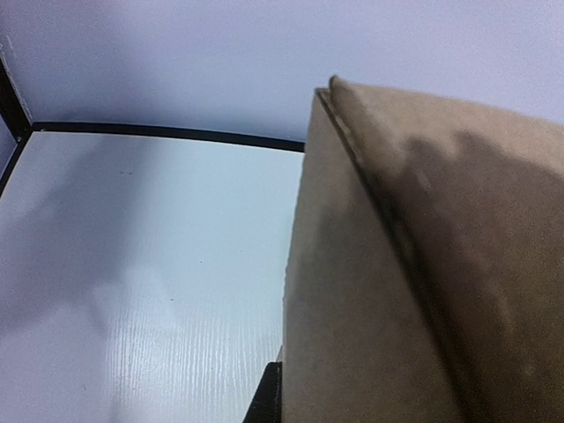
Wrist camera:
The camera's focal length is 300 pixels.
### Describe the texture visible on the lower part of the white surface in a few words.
fine vertical lines

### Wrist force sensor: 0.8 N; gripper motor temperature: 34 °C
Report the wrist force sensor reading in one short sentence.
The wrist force sensor reads 0.8 N.

### depth from camera for the spot at (397,264)
(Unit: cm) No need to be exact. Answer in JSON.
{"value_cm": 4}

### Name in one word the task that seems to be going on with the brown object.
Handling

### Which is closer: point (97,377), point (263,33)? Answer in JSON.
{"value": "point (97,377)"}

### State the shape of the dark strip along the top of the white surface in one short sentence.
It is a long, thin, straight band.

